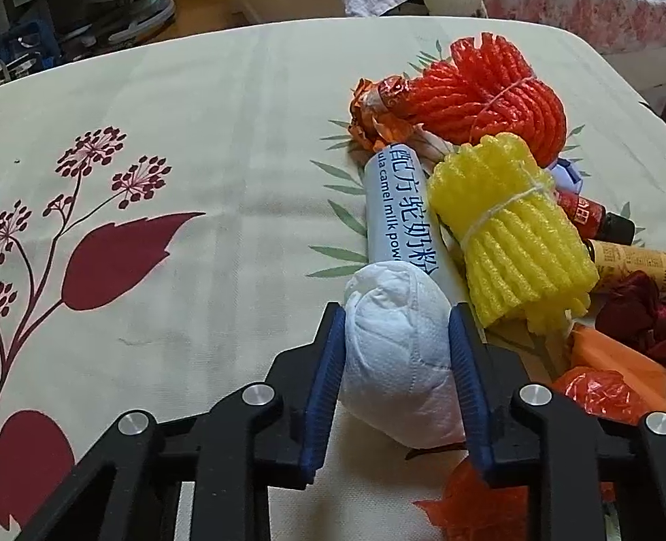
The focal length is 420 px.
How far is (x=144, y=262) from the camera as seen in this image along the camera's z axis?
0.191 meters

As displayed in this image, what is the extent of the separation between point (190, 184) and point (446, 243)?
0.141 meters

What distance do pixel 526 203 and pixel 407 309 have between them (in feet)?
0.197

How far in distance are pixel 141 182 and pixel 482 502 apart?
0.744 feet

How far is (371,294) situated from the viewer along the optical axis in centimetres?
11.9

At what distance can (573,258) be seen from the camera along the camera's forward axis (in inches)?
4.85

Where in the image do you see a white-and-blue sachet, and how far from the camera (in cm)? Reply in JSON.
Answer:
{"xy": [394, 210], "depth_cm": 16.8}

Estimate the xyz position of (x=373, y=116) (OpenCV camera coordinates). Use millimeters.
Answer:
(19, -78, 202)

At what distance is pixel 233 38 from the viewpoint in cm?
33.4

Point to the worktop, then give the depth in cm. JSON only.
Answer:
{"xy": [195, 99], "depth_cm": 27.4}

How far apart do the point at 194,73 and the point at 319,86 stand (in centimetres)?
11.2

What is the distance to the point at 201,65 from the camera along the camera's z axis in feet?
0.999

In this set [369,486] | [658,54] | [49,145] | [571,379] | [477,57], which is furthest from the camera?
[658,54]

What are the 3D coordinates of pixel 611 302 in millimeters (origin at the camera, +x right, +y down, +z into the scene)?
(111, 17, 143)

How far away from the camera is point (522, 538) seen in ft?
0.311

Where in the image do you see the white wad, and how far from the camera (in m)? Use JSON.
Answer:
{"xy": [398, 352], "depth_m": 0.107}

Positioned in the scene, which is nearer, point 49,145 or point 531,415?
point 531,415

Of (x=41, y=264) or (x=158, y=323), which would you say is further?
(x=41, y=264)

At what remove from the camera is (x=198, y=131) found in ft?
0.818

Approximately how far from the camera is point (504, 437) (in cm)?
6.8
